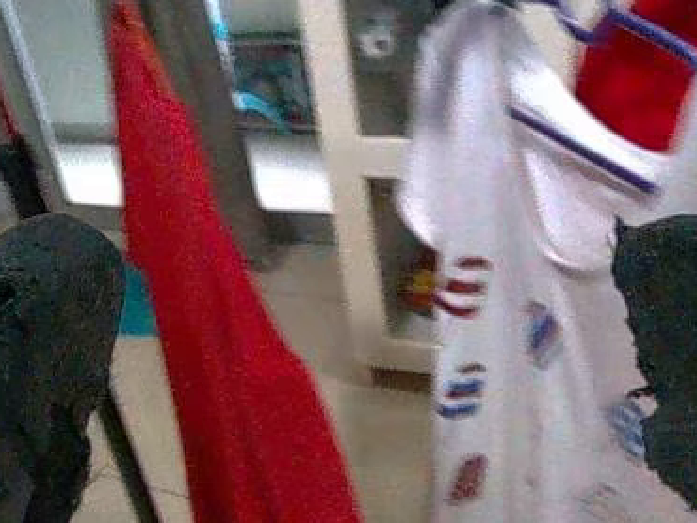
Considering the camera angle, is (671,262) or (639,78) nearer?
(671,262)

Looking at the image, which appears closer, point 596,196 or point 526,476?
point 596,196

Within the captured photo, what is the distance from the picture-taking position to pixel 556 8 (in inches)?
14.72

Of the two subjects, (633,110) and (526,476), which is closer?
(633,110)

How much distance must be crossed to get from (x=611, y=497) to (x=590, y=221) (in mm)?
204

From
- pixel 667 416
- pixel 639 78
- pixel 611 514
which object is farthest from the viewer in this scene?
pixel 611 514

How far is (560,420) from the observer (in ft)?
1.696

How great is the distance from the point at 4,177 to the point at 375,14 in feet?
1.872

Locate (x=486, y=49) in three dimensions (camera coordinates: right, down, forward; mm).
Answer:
(77, -118, 417)

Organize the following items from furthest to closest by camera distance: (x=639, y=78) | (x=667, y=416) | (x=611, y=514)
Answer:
(x=611, y=514), (x=639, y=78), (x=667, y=416)

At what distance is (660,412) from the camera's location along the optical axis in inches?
3.75

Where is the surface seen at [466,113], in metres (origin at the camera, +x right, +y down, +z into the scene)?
(0.069, -0.087, 0.442)

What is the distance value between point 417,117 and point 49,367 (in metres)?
0.421

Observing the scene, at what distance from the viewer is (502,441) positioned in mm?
575

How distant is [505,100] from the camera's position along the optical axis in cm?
42.5

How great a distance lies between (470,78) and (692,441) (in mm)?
368

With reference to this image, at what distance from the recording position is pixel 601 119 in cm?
40.8

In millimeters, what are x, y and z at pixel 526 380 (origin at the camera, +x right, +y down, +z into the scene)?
(122, 80, 538)

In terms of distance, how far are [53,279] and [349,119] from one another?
0.951 meters

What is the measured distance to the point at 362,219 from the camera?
3.589 ft

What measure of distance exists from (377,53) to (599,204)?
0.645 meters

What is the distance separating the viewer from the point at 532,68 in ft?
1.351

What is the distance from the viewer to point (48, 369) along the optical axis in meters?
0.075
